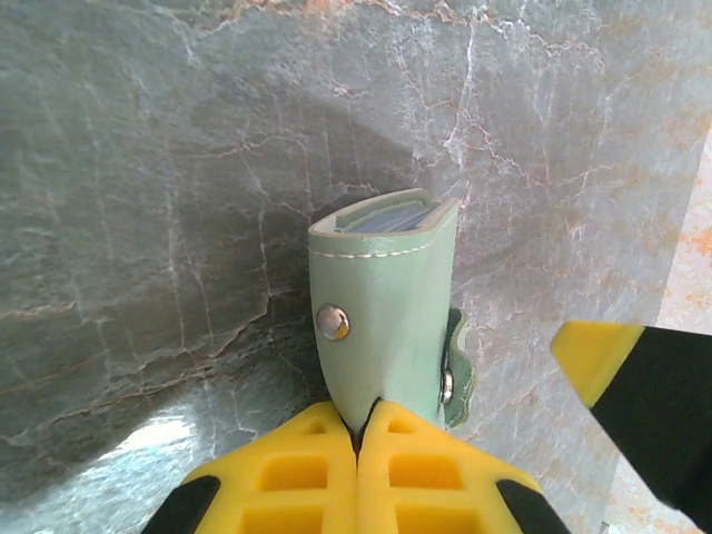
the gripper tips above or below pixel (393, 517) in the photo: above
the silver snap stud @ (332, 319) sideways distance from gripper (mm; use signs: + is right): -5
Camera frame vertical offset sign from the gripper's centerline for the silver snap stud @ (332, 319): up
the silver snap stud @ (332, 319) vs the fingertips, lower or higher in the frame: higher
